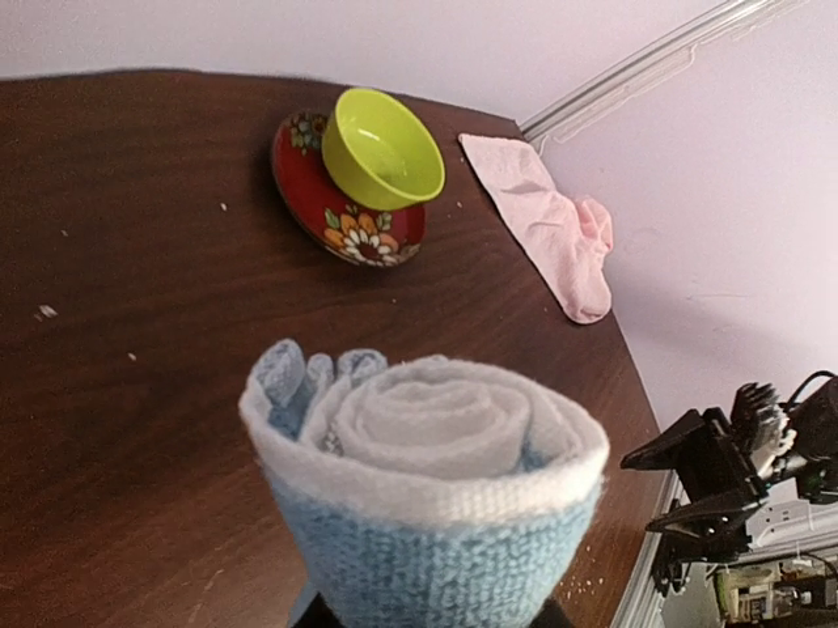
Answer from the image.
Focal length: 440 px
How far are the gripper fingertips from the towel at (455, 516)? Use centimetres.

I estimate 4.9 cm.

